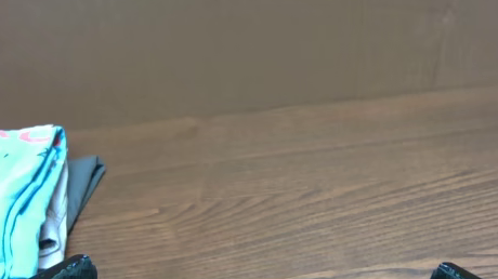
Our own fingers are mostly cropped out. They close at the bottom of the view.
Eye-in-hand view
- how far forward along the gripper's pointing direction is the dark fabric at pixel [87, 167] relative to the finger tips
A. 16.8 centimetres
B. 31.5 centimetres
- B. 31.5 centimetres
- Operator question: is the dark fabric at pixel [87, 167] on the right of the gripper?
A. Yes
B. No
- B. No
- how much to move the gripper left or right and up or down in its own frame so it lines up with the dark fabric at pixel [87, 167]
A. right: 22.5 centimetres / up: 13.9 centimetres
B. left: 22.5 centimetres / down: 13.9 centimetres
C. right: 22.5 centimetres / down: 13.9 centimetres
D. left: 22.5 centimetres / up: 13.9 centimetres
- B. left: 22.5 centimetres / down: 13.9 centimetres
